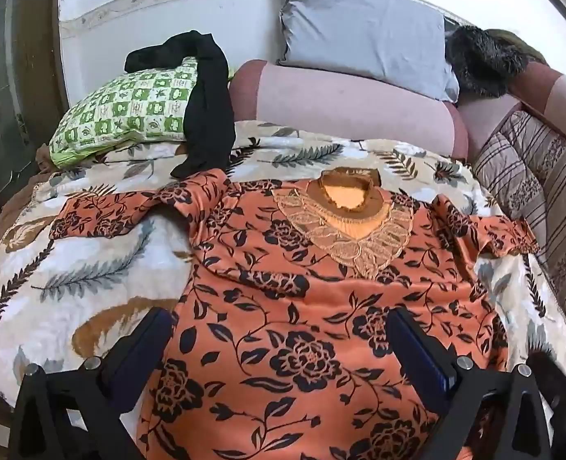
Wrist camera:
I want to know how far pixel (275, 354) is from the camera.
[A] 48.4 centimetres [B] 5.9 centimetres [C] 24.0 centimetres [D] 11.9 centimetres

C

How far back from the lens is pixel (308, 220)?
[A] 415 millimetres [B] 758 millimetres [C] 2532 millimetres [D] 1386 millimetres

A

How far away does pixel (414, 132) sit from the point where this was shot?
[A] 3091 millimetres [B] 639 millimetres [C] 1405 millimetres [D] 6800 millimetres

B

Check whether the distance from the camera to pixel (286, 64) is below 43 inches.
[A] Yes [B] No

A

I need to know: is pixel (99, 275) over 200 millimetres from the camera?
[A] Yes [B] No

A

